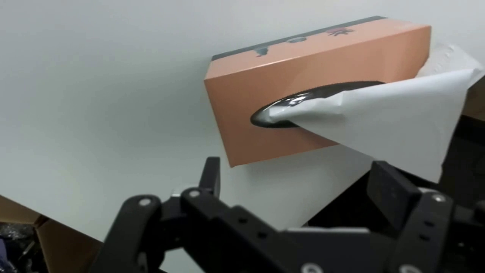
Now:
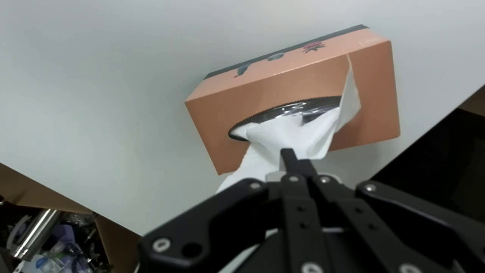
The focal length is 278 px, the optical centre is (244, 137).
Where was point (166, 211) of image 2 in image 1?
hidden
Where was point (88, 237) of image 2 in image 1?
[23, 252]
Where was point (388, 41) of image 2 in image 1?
[429, 27]
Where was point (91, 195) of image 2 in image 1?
[48, 198]
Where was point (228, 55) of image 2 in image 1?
[237, 37]
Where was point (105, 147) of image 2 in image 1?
[74, 138]
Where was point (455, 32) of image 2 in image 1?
[455, 31]
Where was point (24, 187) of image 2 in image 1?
out of view
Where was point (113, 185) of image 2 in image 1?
[80, 185]
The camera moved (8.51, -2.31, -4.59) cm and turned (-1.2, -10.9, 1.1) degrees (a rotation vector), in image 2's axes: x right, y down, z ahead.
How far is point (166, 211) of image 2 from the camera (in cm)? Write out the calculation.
In image 1: hidden, so can't triangulate
Depth ≈ 62.0 cm
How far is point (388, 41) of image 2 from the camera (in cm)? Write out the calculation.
In image 1: (429, 27)
Lens distortion: small
Corrected for the turn = (429, 27) rotated by (1.2, 10.9, -1.1) degrees = (517, -4)
Disparity in x = 517 − 388 = 129 px
Pixels from centre = 517 − 244 = 273 px
Depth = (focal length × move right − pixels from centre × move ahead) / disparity = (278 × 8.51 − 273 × (-4.59)) / 129 = (2365.78 − (-1253.07)) / 129 = 3618.85 / 129 = 28.1 cm
